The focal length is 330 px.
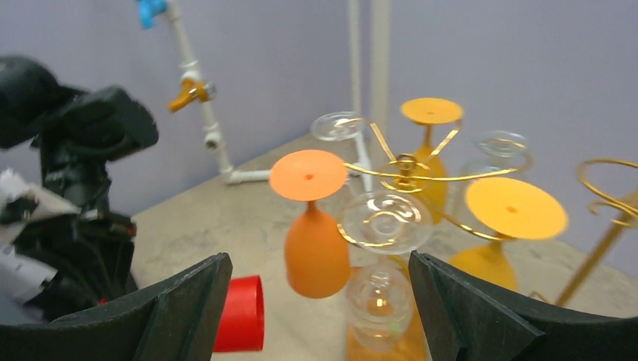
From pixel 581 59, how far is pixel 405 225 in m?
0.478

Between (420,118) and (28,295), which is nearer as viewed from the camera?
(28,295)

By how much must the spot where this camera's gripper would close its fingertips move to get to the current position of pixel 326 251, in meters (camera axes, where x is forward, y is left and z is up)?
(0.209, -0.004, -0.047)

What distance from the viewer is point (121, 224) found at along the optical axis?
14.06 inches

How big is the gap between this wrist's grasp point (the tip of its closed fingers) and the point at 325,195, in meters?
0.145

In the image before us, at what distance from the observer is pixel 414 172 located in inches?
13.44

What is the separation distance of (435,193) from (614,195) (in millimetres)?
425

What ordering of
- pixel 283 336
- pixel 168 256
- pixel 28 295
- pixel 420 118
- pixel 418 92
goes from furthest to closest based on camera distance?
pixel 418 92 > pixel 168 256 > pixel 283 336 > pixel 420 118 > pixel 28 295

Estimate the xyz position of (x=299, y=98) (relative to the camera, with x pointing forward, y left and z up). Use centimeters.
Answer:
(99.8, 8.0, 26.5)

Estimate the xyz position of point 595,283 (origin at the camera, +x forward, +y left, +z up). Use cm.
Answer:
(56.7, -47.5, -17.4)

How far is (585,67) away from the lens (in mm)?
503

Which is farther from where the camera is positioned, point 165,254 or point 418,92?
point 418,92

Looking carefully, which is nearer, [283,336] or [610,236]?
[610,236]

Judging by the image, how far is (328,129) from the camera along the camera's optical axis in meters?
0.405

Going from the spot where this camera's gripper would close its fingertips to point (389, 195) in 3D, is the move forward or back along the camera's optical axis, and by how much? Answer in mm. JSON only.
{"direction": "forward", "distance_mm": 125}

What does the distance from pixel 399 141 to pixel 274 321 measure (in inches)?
22.35

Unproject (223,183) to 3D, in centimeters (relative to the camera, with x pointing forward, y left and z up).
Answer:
(86.7, 26.9, 0.3)

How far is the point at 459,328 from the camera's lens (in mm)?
84

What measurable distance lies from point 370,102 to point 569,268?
0.599 m

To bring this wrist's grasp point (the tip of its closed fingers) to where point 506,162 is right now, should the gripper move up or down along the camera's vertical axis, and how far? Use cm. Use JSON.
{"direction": "up", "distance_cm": 4.9}

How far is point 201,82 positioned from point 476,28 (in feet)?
1.721

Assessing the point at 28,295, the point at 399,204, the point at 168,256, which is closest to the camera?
the point at 399,204

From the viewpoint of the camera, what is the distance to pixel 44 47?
0.586m

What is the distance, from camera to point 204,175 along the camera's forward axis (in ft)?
2.993

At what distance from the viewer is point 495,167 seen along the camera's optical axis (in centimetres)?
33.6

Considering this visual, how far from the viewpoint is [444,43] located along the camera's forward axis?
671 mm

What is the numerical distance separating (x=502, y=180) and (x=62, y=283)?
41.9cm
